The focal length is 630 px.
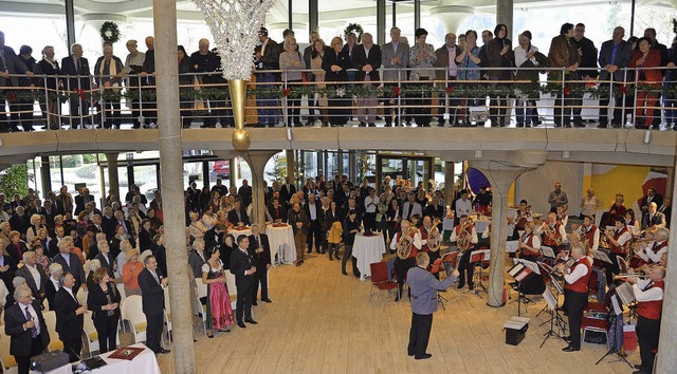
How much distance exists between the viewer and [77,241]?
13.2 m

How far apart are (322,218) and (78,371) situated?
9.39 metres

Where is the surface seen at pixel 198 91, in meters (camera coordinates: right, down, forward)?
(-2.74, -1.87, 12.26)

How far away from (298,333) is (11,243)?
17.6ft

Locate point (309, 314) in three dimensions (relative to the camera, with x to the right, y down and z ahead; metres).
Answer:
(-0.56, 2.43, 11.98)

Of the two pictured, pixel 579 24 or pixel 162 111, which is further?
pixel 579 24

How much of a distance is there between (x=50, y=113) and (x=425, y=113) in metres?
7.26

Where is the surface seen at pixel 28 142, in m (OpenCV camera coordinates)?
(-5.71, -0.83, 11.54)

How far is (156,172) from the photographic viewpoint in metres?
23.0

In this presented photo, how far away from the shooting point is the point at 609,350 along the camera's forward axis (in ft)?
32.7

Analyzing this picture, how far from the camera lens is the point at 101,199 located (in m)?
21.8

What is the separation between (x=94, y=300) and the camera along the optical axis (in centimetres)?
908

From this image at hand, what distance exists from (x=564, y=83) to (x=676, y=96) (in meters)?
1.83

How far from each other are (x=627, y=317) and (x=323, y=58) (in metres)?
7.33

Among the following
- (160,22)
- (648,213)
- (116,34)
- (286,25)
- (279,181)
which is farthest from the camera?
(279,181)

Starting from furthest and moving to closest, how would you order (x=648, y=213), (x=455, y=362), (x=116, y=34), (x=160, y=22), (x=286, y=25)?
(x=286, y=25), (x=116, y=34), (x=648, y=213), (x=455, y=362), (x=160, y=22)

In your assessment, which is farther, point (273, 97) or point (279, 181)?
point (279, 181)

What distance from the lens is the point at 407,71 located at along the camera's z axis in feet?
41.4

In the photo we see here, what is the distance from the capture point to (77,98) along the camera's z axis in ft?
42.8

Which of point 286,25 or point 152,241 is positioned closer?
point 152,241

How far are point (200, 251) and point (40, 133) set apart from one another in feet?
13.2

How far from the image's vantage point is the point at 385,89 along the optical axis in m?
11.7

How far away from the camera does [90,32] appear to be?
1930 centimetres
